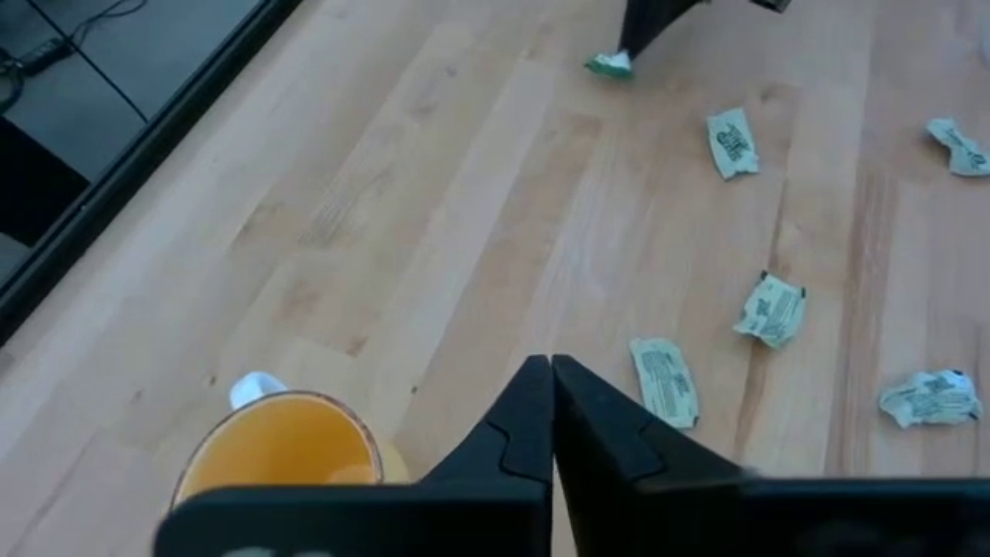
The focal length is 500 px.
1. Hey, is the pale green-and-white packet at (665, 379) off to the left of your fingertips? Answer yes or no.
no
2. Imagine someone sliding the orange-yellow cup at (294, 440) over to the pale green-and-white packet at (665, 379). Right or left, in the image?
right
